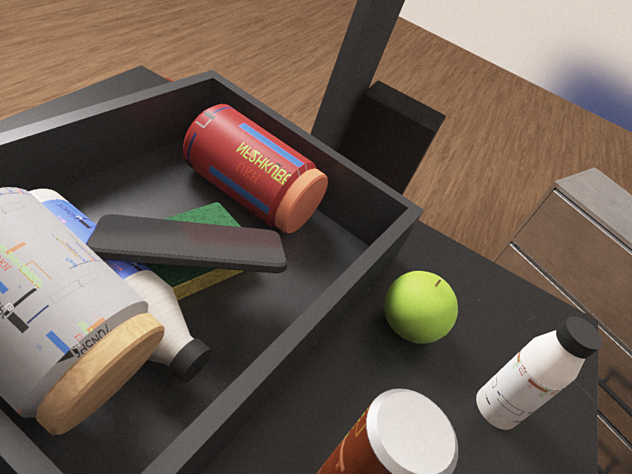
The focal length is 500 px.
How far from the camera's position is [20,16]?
238.6cm

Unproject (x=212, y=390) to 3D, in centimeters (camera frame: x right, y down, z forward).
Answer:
(-8.1, 11.9, 38.6)

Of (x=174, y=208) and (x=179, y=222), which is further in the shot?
(x=174, y=208)

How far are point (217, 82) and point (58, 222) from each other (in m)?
0.324

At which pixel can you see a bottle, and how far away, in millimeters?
(537,373), 396 millimeters

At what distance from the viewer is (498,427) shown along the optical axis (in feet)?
1.463

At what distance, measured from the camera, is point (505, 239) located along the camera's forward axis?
230.2 cm

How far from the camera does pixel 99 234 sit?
37.3cm

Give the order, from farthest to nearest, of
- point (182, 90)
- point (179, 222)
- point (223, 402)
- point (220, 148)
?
point (182, 90)
point (220, 148)
point (179, 222)
point (223, 402)

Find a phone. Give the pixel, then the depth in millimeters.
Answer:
(187, 244), 384 millimeters

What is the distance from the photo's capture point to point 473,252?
24.45 inches

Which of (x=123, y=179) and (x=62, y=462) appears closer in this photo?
(x=62, y=462)

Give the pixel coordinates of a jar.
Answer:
(254, 167)

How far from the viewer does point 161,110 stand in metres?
0.537

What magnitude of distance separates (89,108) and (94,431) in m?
0.291

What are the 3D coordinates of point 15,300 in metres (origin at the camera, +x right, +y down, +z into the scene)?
(-0.155, 0.033, 0.257)

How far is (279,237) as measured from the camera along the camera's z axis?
1.416 ft

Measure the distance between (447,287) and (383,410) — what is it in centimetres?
22.0

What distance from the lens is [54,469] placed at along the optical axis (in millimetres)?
253

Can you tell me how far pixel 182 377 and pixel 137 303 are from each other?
0.261 feet
